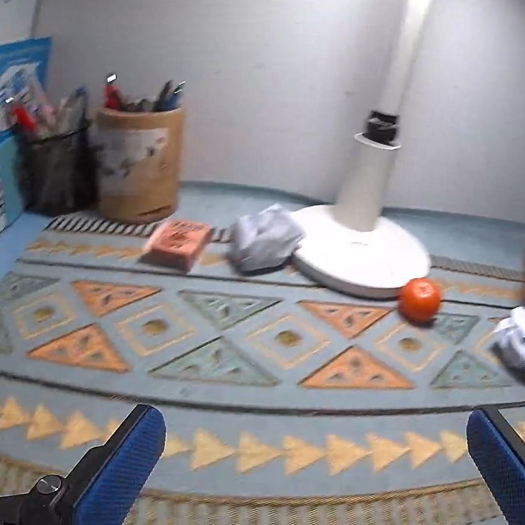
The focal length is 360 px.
- If you cut out the orange at pixel column 419, row 299 and the pink eraser and pasted them in a row keeping their left-to-right order, which would be leftmost, the orange at pixel column 419, row 299 or the pink eraser?
= the pink eraser
- To get the pink eraser more centred, should the arm rotate the camera a bit right?
= no
